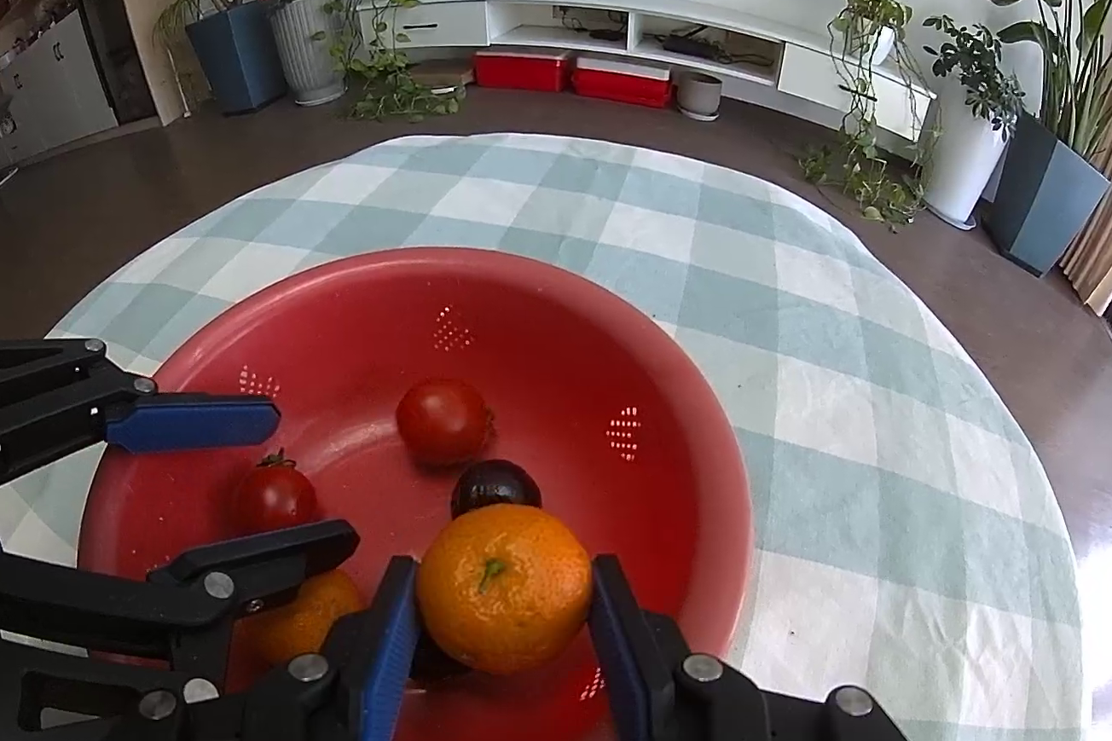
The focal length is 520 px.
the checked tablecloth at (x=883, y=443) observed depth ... 194 millimeters
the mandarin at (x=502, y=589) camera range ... 102 millimeters
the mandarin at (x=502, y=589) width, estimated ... 37 millimeters
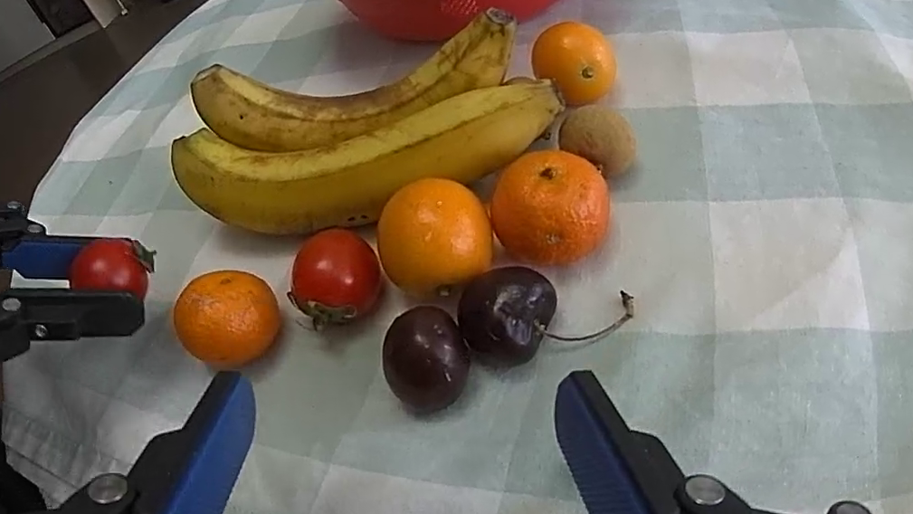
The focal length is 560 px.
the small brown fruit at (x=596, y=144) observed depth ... 182 millimeters
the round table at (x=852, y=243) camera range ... 139 millimeters
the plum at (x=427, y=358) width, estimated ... 25 millimeters
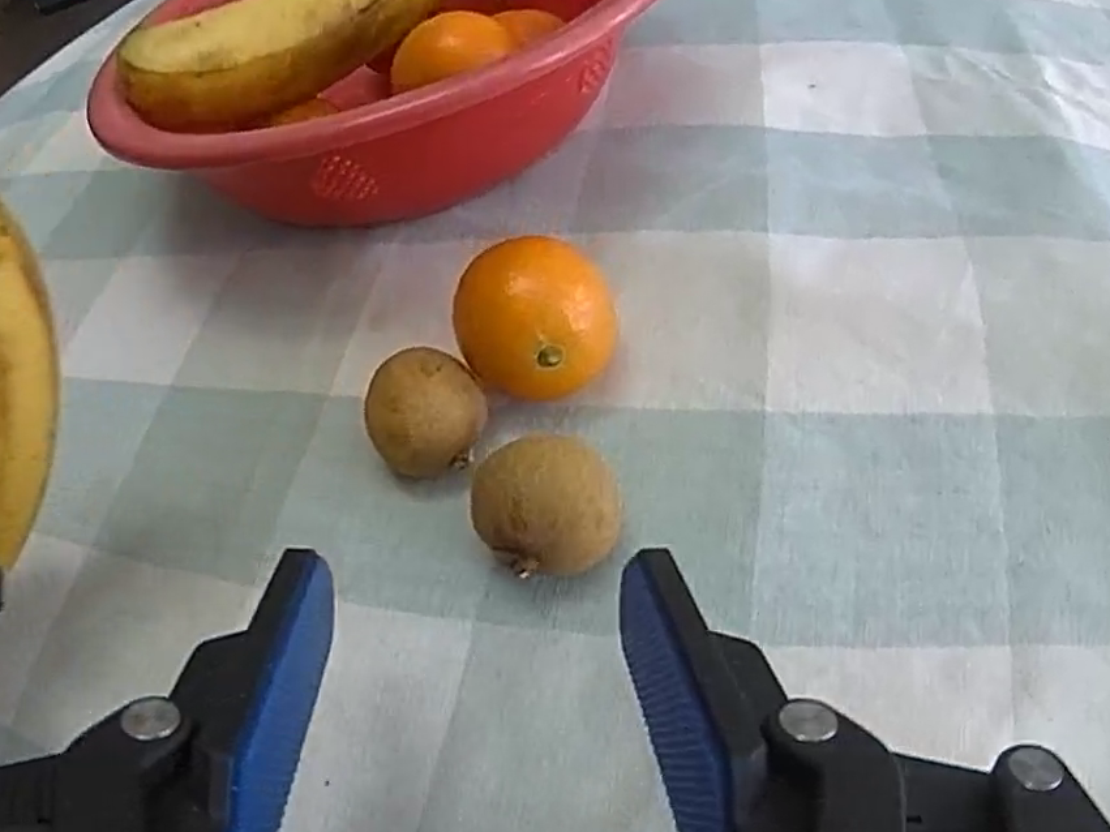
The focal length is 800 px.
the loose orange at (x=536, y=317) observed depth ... 165 millimeters
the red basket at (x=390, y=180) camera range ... 205 millimeters
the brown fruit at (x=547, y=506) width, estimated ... 29 millimeters
